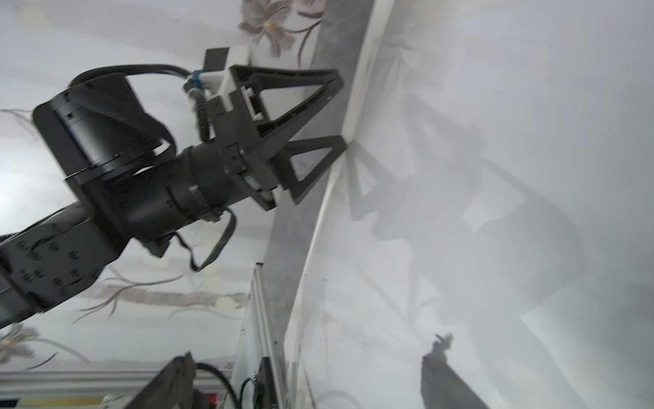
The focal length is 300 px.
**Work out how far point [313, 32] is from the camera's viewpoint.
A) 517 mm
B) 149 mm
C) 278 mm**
A

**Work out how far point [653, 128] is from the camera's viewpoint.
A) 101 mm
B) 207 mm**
A

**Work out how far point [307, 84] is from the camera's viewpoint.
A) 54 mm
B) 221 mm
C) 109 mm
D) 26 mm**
B

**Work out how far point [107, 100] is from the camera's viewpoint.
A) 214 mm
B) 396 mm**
A

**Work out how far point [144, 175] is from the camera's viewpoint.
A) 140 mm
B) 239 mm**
B

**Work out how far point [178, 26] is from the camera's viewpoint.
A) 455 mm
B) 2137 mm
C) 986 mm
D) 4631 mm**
A

